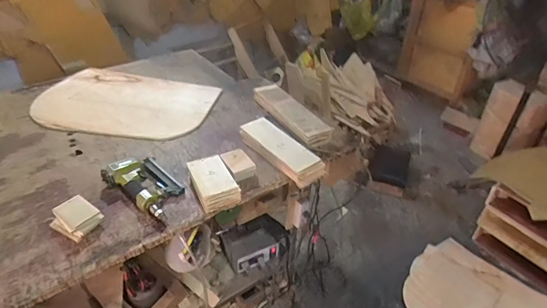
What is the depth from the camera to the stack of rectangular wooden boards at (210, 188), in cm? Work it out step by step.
Edges: (204, 157), (226, 209)
True size across the view ≈ 16.4 cm
Apparent size = √((226 - 204)² + (209 - 157)²) = 56 px
Focal length ≈ 370 px
Distance from the camera = focal length × true size / apparent size = 370 × 16.4 / 56 = 108.4 cm
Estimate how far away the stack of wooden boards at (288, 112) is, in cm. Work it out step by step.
Edges: (256, 87), (327, 142)
True size across the view ≈ 33.2 cm
Apparent size = √((327 - 256)² + (142 - 87)²) = 90 px
Distance from the camera = focal length × true size / apparent size = 370 × 33.2 / 90 = 136.5 cm
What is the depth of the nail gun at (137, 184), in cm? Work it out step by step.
Edges: (102, 169), (161, 219)
True size across the view ≈ 22.0 cm
Apparent size = √((161 - 102)² + (219 - 169)²) = 77 px
Distance from the camera = focal length × true size / apparent size = 370 × 22.0 / 77 = 105.7 cm
